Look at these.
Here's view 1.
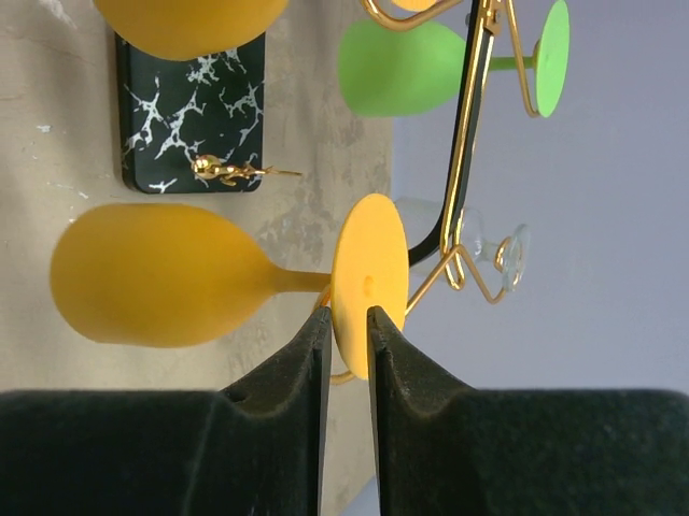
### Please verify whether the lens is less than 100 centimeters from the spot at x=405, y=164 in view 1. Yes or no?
yes

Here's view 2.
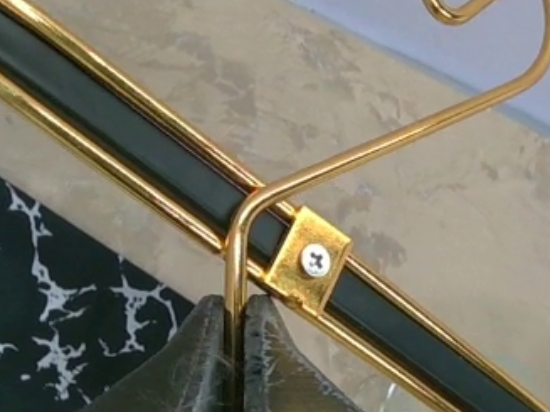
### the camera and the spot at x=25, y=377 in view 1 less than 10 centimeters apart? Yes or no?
no

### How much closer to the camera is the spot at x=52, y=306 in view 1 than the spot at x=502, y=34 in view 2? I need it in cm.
25.7 centimeters

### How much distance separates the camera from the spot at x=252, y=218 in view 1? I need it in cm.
48.0 centimeters

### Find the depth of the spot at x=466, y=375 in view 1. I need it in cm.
75.3 centimeters

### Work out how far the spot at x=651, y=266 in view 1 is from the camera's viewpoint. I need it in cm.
53.5 centimeters

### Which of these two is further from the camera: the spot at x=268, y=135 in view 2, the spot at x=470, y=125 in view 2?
the spot at x=470, y=125 in view 2

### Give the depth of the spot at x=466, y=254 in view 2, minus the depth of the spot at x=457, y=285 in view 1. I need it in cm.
32.6 centimeters

